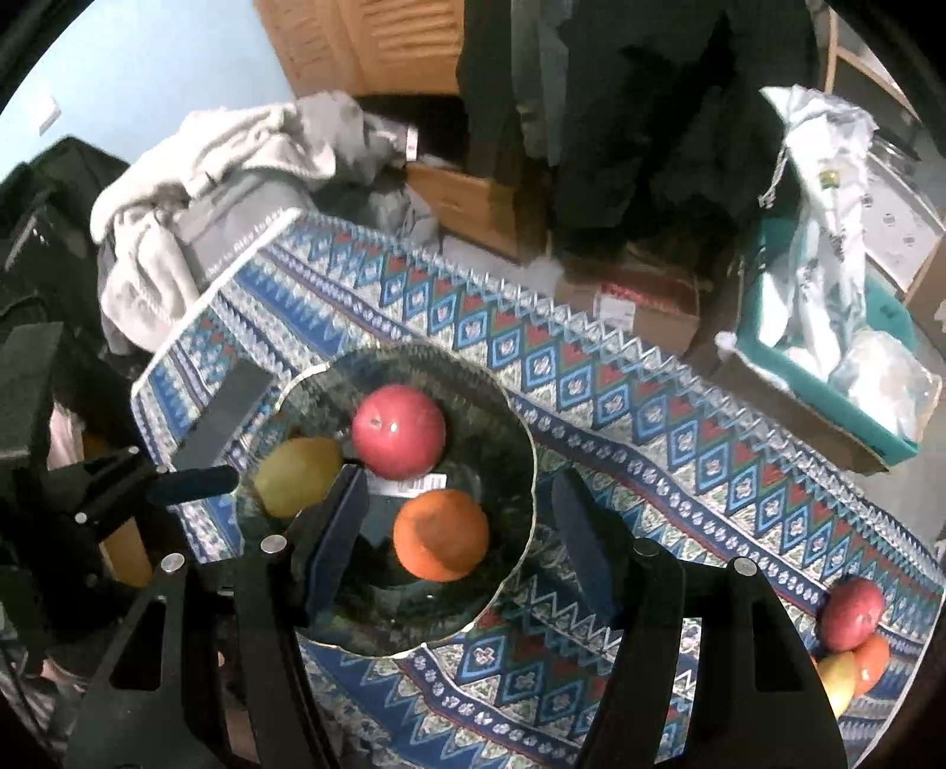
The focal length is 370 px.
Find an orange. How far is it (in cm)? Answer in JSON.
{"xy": [441, 530], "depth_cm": 21.3}
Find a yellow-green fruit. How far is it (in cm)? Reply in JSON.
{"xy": [294, 479], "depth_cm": 24.8}
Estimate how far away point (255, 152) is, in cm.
39.6
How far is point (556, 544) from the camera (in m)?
0.22
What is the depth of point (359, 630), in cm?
22.8
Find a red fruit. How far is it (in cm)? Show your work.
Pixel: (399, 430)
Edge pixels: (356, 412), (441, 454)
Size in pixels = sqrt((441 - 356)^2 + (454 - 412)^2) = 95 px
Real size: about 7.0 cm
Depth = focal length * real size / size in pixels = 370 * 7.0 / 95 = 27.3 cm
